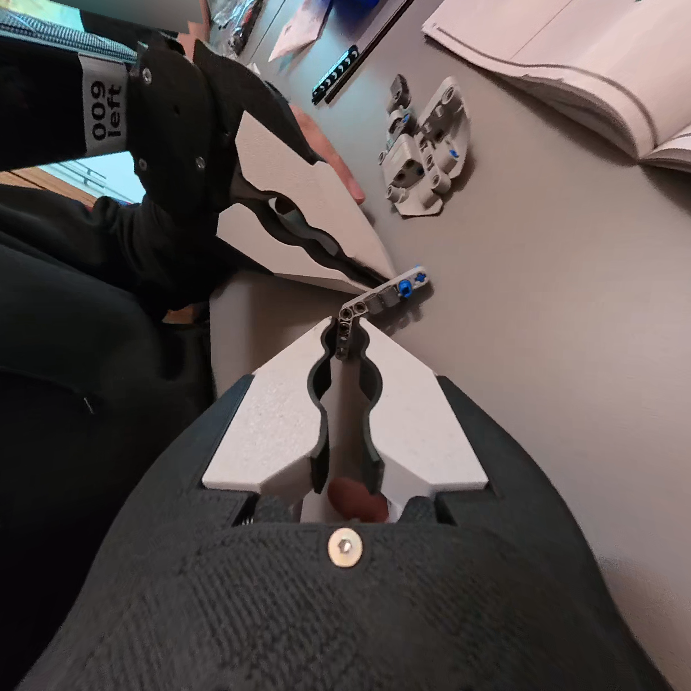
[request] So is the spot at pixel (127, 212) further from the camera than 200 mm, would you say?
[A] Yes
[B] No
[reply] A
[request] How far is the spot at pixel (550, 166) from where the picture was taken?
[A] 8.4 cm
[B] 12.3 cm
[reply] B
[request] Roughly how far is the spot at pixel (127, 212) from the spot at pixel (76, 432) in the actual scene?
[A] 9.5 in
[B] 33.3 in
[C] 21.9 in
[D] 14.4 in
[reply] A
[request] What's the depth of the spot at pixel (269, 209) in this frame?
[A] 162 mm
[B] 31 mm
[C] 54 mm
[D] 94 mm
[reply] A
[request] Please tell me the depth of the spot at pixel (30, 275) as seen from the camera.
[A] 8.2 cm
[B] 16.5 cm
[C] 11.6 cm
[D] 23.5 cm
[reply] D
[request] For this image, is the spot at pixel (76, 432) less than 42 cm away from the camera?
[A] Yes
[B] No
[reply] A
